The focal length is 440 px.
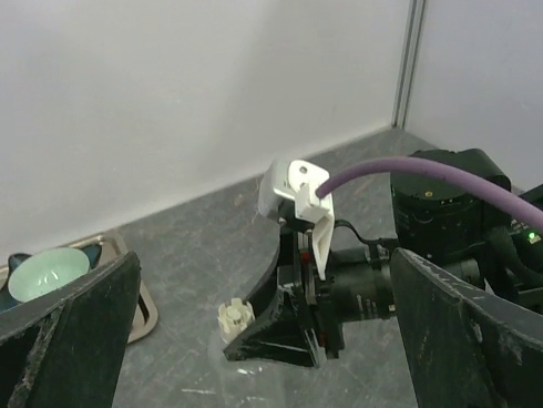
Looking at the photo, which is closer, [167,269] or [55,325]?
[55,325]

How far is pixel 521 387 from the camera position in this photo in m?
0.073

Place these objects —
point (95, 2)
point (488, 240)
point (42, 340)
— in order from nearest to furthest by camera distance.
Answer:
point (42, 340) < point (488, 240) < point (95, 2)

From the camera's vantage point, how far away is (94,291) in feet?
0.363

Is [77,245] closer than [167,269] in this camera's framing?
No

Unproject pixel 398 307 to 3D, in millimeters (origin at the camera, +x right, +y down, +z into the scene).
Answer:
(42, 34, 143)

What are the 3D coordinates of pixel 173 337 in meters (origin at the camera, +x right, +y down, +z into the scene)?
(-0.137, 0.187, 0.605)

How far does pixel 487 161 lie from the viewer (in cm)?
26.8

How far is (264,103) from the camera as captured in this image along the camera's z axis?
892 millimetres

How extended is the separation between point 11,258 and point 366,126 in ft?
2.698

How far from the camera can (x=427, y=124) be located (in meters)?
1.076

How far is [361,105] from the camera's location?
1.056 meters

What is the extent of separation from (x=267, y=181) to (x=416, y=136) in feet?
2.853

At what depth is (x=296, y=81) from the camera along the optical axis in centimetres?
91.1

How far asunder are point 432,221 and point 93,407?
0.217 metres

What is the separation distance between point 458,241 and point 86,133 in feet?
2.082

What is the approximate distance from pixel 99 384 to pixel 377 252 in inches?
9.60

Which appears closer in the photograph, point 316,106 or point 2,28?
point 2,28

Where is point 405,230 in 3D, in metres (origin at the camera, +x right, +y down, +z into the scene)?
(0.088, 0.017, 0.286)

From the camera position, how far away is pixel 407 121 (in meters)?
1.131

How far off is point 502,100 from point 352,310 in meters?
0.768

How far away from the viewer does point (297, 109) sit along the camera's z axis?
94.8 cm

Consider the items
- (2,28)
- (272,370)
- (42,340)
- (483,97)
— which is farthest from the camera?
(483,97)
